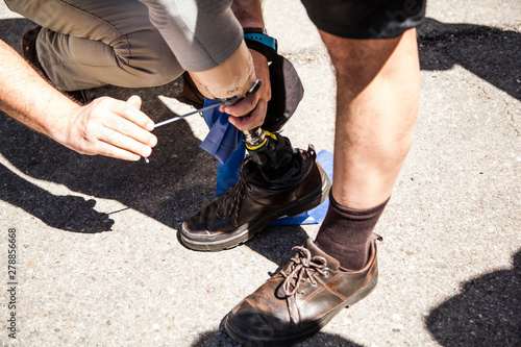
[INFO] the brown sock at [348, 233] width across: 9cm
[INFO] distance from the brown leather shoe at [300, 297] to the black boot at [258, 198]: 19cm
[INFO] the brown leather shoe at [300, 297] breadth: 11cm
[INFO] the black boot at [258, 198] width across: 11cm
